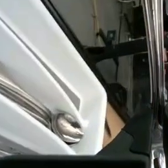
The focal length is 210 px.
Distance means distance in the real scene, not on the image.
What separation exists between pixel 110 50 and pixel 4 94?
215.9cm

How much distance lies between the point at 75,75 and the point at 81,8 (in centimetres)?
243.6

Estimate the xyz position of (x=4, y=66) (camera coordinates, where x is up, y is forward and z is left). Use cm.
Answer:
(2.0, 25.7, 8.5)

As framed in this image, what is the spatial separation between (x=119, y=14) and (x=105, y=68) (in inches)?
63.46

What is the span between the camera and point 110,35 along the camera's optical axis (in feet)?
10.94

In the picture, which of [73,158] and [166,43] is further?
[166,43]

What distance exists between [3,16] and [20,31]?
0.085 feet

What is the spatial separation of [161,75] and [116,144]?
0.144ft

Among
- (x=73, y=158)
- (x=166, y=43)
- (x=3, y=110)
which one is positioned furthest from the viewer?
(x=166, y=43)

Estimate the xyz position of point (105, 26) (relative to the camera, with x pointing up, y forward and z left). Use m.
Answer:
(0.901, 3.283, -0.344)

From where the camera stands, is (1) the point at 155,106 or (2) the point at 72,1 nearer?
(1) the point at 155,106

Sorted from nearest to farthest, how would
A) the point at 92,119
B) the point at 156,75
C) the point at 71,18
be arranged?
the point at 156,75
the point at 92,119
the point at 71,18

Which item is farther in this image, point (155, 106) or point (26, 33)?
point (26, 33)

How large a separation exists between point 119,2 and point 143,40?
7.908ft

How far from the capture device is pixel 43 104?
12.27 inches

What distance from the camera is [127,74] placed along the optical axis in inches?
157.40

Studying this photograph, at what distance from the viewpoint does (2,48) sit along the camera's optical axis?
0.24 meters

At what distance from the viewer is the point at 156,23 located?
0.279ft

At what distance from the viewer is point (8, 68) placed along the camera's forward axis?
26.0 cm

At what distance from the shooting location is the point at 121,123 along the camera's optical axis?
0.62 metres

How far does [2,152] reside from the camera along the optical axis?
0.24 metres

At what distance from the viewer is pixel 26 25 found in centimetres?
28.3

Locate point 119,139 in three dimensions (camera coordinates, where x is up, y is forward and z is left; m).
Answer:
(-0.017, 0.065, -0.011)
